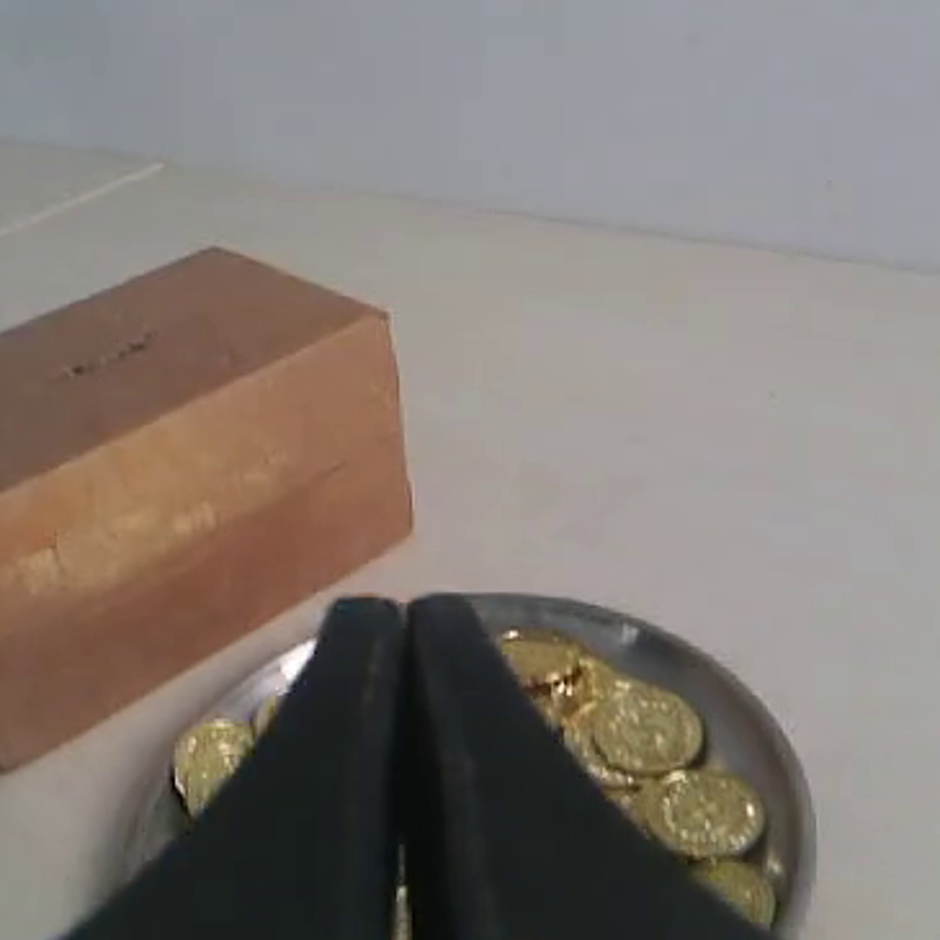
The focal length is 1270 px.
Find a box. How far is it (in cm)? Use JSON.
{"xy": [99, 490], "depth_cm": 43.7}
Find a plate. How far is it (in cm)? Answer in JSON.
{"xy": [750, 748], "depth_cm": 39.3}
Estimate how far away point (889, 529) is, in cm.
50.0
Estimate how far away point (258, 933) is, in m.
0.07
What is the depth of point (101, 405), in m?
0.46
